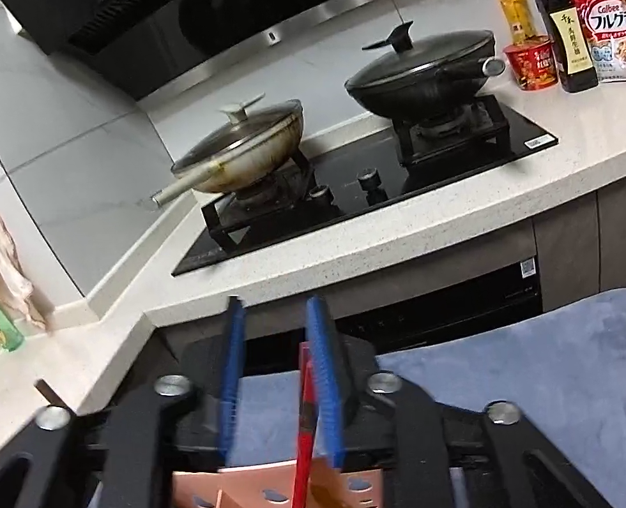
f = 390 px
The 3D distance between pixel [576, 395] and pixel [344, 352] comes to 32.4 centimetres.
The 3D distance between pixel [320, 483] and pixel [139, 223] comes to 87.8 centimetres.
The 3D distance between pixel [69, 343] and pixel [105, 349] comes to 15.8 centimetres.
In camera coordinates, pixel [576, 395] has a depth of 28.8 centimetres.
